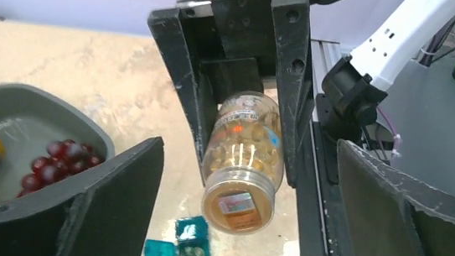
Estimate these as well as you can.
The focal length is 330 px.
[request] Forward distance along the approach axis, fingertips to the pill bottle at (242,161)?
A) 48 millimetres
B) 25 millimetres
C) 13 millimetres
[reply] C
